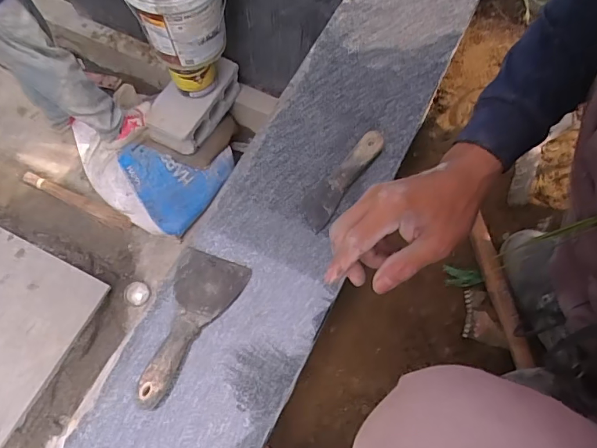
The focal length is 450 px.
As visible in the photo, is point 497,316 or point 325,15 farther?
point 325,15

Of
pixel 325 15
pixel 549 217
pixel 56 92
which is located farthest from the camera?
pixel 56 92

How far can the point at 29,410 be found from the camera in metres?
1.402

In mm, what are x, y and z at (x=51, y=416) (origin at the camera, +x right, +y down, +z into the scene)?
(-795, 621, 1440)

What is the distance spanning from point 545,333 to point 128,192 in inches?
60.74

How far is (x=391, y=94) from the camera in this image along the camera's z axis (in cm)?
70.7

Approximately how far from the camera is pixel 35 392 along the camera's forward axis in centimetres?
142.9

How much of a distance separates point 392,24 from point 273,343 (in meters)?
0.564

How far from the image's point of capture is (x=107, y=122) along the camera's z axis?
172.7 centimetres

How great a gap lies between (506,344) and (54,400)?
1.409m

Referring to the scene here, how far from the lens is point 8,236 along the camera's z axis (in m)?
1.641

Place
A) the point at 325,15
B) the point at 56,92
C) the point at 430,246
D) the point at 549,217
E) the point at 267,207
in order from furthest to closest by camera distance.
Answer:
1. the point at 56,92
2. the point at 325,15
3. the point at 549,217
4. the point at 267,207
5. the point at 430,246

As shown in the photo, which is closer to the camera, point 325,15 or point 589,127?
point 589,127

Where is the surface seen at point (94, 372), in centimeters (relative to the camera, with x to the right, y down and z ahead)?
(-68.8, 50.0, 150.4)

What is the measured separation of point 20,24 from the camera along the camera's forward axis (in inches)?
51.35

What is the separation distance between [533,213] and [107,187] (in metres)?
1.501

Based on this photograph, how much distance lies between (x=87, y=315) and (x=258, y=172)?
3.827 ft

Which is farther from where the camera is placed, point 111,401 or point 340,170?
point 340,170

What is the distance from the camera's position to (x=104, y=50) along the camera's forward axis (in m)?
2.142

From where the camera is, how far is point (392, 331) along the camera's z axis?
2.141ft

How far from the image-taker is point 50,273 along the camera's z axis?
5.214 feet

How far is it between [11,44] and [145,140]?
0.611m

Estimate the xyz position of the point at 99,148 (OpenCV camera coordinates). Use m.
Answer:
(-0.836, -0.318, 1.871)
